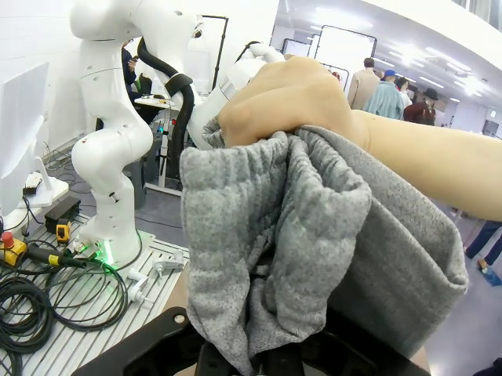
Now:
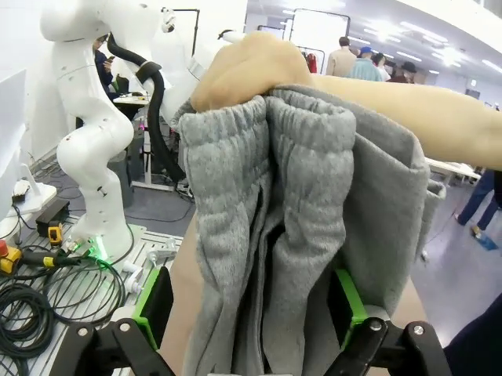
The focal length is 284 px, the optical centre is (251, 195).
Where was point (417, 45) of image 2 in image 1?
[441, 71]
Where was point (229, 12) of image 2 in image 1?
[257, 23]
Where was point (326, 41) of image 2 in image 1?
[351, 61]
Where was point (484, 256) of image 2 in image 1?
[488, 292]
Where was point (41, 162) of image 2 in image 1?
[57, 153]
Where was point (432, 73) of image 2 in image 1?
[453, 101]
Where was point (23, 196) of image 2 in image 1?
[35, 189]
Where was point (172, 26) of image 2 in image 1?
[199, 31]
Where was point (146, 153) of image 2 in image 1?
[162, 157]
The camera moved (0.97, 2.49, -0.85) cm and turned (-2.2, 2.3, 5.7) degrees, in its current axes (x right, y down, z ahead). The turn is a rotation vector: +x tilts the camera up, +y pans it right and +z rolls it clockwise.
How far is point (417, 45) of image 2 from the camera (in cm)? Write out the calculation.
In image 1: (441, 71)
Lens distortion: too large to triangulate
Estimated depth ≈ 438.9 cm
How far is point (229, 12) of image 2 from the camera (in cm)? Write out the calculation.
In image 1: (257, 23)
Lens distortion: too large to triangulate
Estimated depth ≈ 322.1 cm
